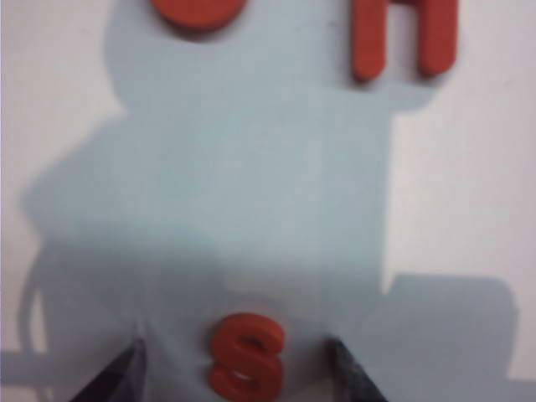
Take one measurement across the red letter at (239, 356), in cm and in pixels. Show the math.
Physical size: about 1.7 cm
Endpoints: (213, 356), (278, 358)
Size in pixels = sqrt((278 - 213)^2 + (358 - 356)^2) = 65 px
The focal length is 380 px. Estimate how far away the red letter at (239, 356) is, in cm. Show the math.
Distance from the camera = focal length * physical size / size in pixels = 380 * 1.7 / 65 = 9.9 cm
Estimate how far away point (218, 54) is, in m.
0.088
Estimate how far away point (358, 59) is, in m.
0.084
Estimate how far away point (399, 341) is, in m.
0.099
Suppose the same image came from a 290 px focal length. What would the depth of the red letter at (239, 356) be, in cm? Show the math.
Distance from the camera = focal length * physical size / size in pixels = 290 * 1.7 / 65 = 7.6 cm
